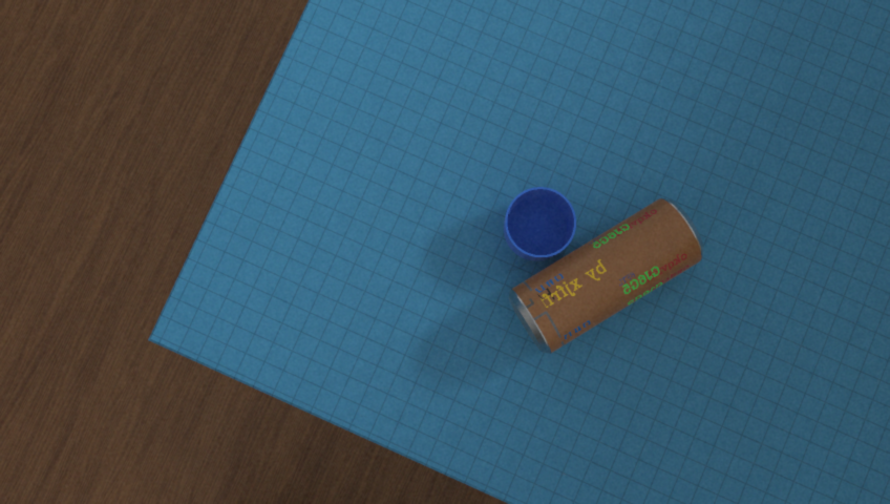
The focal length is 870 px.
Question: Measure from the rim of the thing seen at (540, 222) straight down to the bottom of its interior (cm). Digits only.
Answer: 3.4

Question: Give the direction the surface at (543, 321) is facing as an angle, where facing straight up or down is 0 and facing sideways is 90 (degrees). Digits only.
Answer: 9

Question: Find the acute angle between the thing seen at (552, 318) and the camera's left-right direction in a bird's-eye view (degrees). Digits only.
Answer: 31

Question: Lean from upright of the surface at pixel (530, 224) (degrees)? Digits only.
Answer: 90

